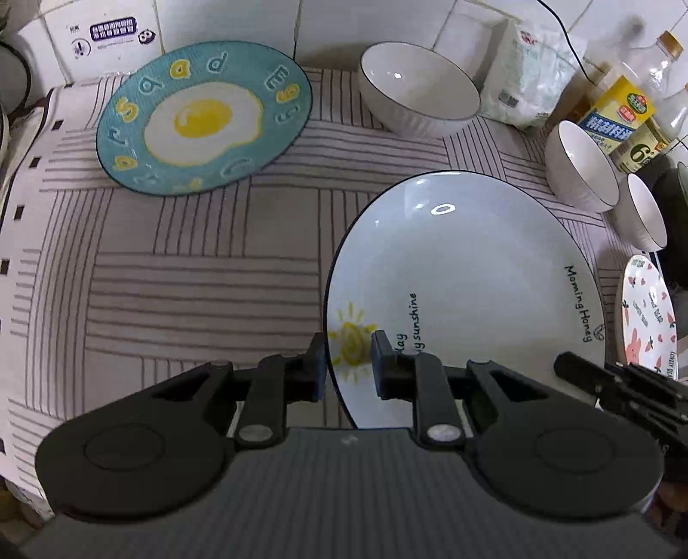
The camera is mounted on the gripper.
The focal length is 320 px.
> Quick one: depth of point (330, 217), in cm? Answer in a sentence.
From the lens, point (330, 217) is about 25.2 cm away.
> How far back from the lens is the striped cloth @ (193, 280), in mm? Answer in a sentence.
From where the picture was taken, the striped cloth @ (193, 280) is about 214 mm away.
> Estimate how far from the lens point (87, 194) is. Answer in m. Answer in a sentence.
Seen from the camera, point (87, 194) lies at a depth of 0.214 m.
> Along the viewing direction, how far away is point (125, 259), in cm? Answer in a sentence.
Point (125, 259) has a depth from the camera of 20.6 cm.
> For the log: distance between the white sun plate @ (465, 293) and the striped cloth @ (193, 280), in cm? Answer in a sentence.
A string stretched from the white sun plate @ (465, 293) to the striped cloth @ (193, 280) would measure 18.5 cm.
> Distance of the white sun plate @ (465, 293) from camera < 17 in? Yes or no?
yes
